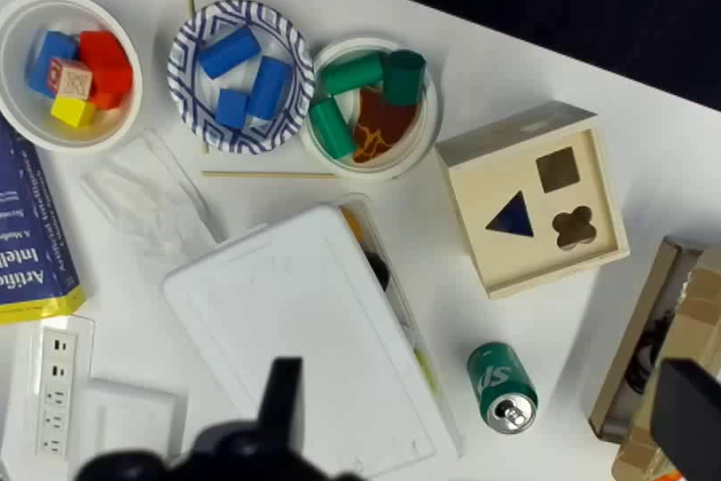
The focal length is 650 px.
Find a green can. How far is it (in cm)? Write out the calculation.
Pixel: (495, 372)
Edge pixels: (474, 396), (531, 380)
Size in the image = √((531 - 474)² + (396 - 380)²) = 59 px
Actual size ≈ 6.6 cm
Depth = focal length · actual size / size in the image = 650 · 6.6 / 59 = 72.7 cm
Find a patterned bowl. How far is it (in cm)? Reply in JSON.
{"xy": [186, 85], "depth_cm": 69.1}
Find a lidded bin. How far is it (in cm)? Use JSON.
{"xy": [306, 333], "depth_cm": 68.4}
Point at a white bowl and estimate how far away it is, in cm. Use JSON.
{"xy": [18, 103], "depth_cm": 67.6}
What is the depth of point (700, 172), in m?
0.749
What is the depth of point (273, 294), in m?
0.668
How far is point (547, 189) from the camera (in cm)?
62.2
